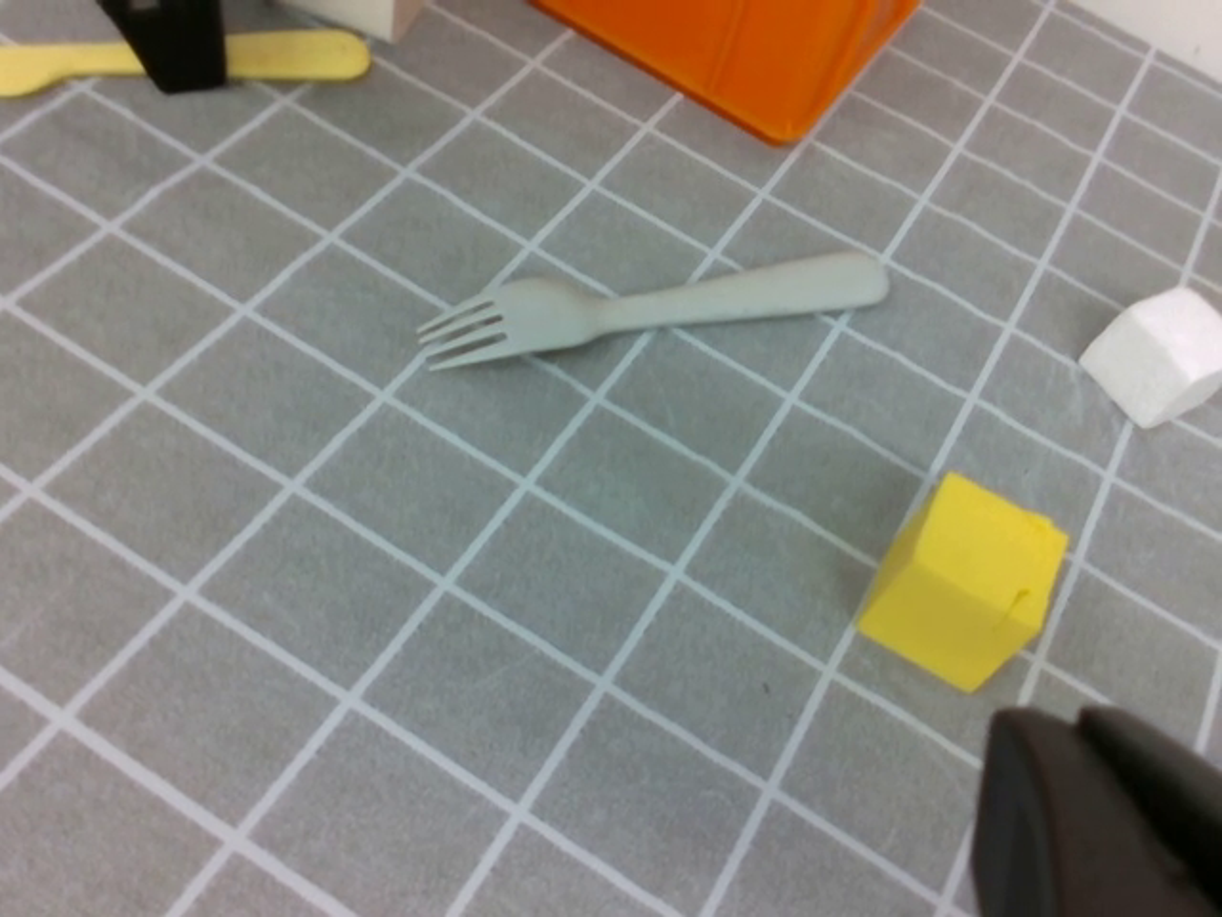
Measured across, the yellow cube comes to 1.6 in.
